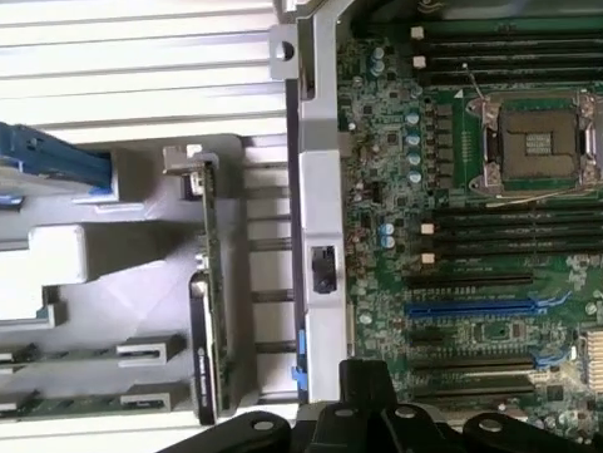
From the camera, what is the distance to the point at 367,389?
12.4 centimetres

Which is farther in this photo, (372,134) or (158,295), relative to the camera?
(158,295)

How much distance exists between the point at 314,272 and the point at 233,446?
0.118 m

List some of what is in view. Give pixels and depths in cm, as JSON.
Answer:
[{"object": "ram", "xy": [83, 358], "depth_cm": 36.5}]

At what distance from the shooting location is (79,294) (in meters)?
0.379

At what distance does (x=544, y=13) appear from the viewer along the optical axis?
1.112 feet

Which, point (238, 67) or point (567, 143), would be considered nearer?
point (567, 143)

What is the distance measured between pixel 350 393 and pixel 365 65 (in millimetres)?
280

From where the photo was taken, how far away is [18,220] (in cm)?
38.0

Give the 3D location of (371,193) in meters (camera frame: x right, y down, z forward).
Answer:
(0.050, -0.023, 0.349)

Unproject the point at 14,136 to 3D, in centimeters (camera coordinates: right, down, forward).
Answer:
(-13.4, -4.2, 23.5)

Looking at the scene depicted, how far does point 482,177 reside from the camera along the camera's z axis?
34.8 cm

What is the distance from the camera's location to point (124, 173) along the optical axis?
0.350 metres

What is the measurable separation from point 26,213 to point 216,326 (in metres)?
0.186

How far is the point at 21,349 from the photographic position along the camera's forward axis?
374 mm

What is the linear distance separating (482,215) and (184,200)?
21.1 centimetres

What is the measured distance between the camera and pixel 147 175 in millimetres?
376
